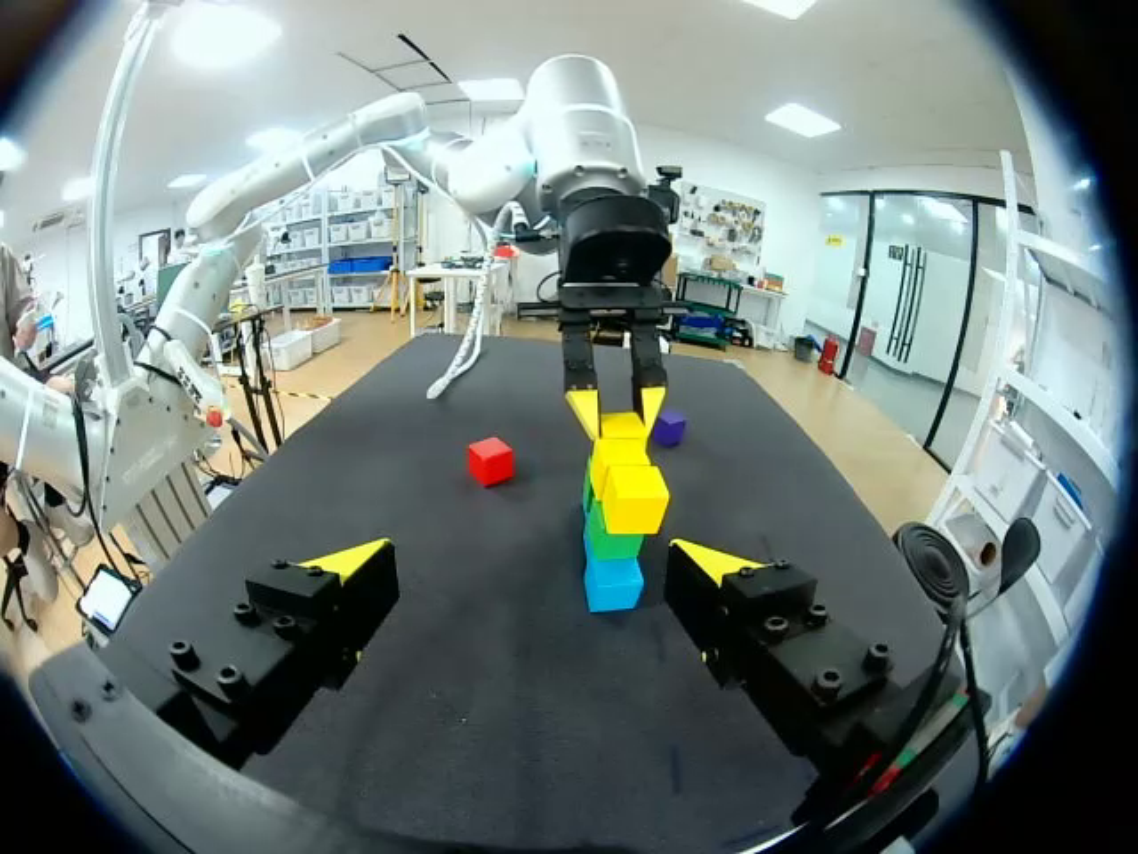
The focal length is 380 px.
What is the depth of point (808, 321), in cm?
408.7
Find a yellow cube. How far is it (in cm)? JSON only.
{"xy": [633, 502], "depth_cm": 19.5}
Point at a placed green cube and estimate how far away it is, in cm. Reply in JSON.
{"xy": [610, 547], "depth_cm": 21.6}
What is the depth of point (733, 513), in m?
0.31
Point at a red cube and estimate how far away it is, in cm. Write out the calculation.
Pixel: (488, 458)
Opposite edges: (490, 438), (490, 484)
Apparent size = 484 − 438 = 46 px
Actual size ≈ 4.2 cm
Depth = focal length × actual size ÷ apparent size = 380 × 4.2 ÷ 46 = 34.7 cm
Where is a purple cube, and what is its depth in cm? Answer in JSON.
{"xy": [669, 426], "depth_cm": 40.3}
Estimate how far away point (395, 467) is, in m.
0.34
